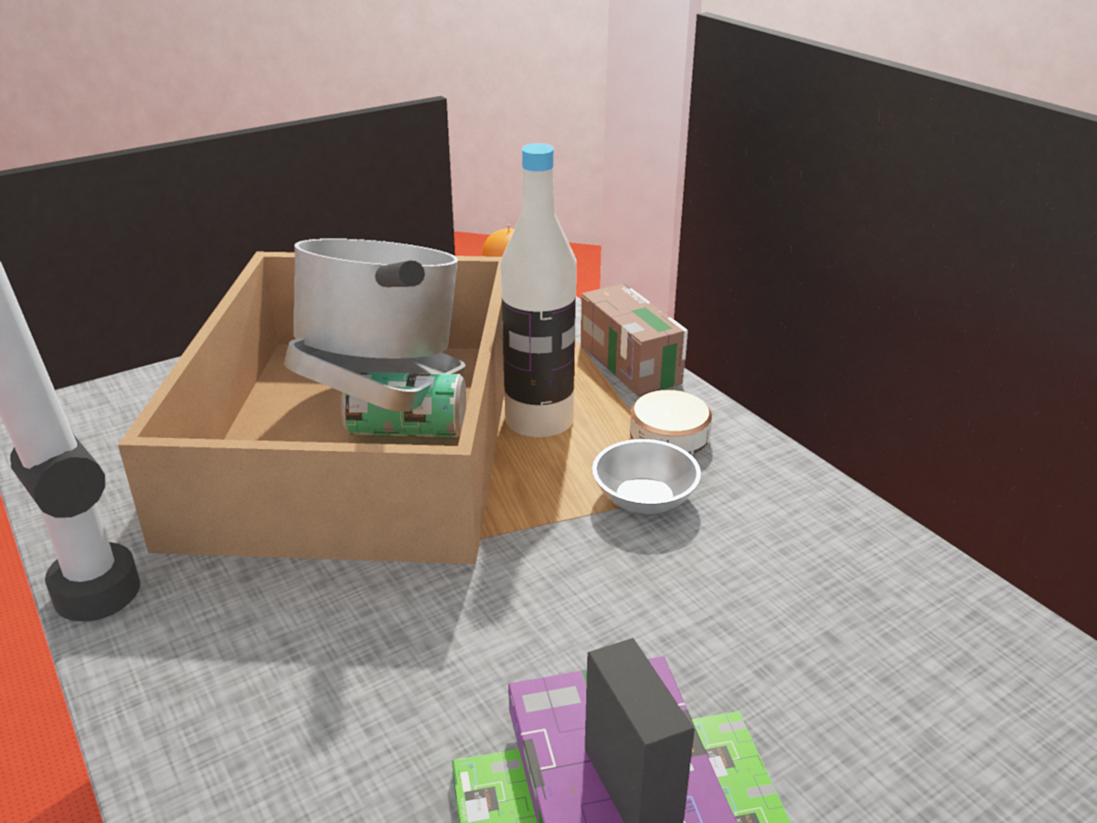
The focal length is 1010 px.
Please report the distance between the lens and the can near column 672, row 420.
Somewhere near 40.8 inches.

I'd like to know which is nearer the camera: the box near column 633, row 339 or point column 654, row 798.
The closer one is point column 654, row 798.

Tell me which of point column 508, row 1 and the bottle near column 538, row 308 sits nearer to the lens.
the bottle near column 538, row 308

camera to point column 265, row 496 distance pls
Approximately 34.4 inches.

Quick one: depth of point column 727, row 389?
Roughly 63.8 inches.

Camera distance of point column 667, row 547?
The camera is 36.4 inches from point column 667, row 547.

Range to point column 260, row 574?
Around 35.1 inches.

